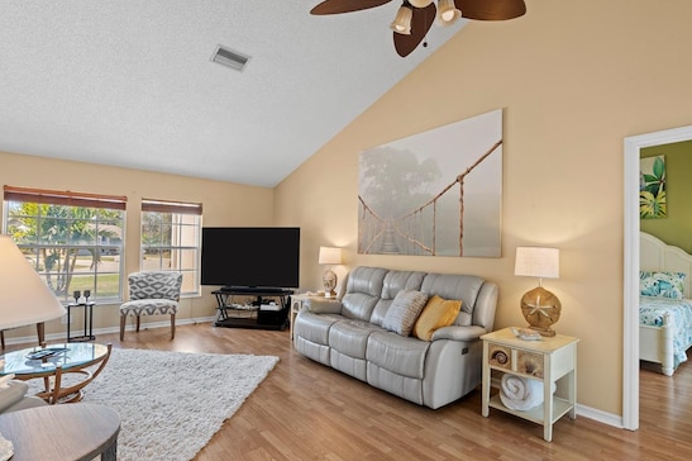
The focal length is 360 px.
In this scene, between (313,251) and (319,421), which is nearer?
(319,421)

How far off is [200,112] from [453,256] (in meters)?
3.33

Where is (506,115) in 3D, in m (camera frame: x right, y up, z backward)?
(1.49, 1.06, -3.44)

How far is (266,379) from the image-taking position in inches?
137

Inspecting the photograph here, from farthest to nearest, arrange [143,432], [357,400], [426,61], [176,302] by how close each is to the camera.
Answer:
[176,302] > [426,61] > [357,400] > [143,432]

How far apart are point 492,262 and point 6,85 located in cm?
491

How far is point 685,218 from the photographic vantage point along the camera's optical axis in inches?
197

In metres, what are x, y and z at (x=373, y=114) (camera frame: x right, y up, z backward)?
(0.36, 1.52, -4.84)

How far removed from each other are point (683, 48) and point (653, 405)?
272 cm

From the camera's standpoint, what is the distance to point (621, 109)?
9.04ft

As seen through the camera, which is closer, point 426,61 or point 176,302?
point 426,61

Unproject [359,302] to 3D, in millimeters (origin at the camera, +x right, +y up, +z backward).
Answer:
(157, -824, -4141)

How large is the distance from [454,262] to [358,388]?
160cm

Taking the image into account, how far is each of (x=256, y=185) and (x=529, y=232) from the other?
15.9ft

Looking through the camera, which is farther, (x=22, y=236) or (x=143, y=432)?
(x=22, y=236)

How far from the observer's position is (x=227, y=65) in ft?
12.1

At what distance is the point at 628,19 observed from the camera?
274cm

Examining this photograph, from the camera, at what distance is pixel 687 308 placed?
427cm

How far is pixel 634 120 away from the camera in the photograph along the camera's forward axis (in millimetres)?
2695

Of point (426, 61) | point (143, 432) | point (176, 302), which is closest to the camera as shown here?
point (143, 432)

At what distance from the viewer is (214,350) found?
4.39 meters

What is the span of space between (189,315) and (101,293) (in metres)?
1.30

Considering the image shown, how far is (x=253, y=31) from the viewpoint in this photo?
331cm
